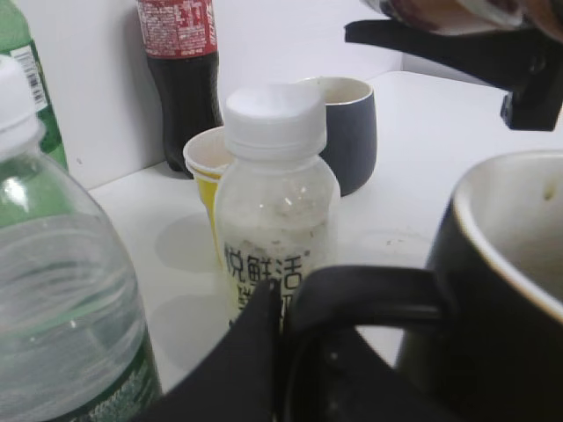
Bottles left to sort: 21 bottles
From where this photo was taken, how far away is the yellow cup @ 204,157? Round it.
About 28 cm
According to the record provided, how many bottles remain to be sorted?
There are 21 bottles left to sort.
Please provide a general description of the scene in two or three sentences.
Several bottles and cups stand together on a white surface. A white bottle with dark Chinese lettering is near the centre, with a yellow cup, a dark grey cup and a dark bottle with a red label behind it. Green-tinted bottles are on the left, while black gripper parts and a large dark cup with a pale interior appear on the right.
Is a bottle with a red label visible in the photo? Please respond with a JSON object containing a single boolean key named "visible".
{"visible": true}
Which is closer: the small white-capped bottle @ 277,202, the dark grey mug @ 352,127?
The small white-capped bottle
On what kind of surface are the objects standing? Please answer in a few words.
A smooth white surface
